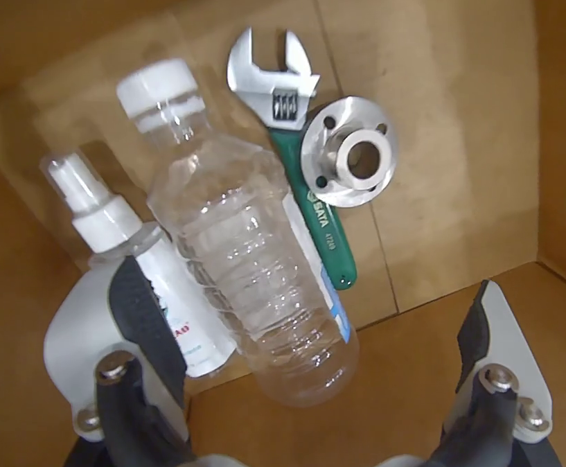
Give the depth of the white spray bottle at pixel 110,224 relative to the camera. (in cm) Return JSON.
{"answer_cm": 17.2}
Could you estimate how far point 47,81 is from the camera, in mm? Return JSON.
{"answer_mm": 173}
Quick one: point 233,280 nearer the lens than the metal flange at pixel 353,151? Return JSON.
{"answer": true}
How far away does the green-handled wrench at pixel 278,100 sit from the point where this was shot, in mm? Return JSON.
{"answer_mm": 175}
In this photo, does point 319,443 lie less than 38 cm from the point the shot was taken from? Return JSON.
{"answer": true}
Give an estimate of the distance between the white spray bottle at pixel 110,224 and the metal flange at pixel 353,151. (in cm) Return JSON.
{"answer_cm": 12.9}
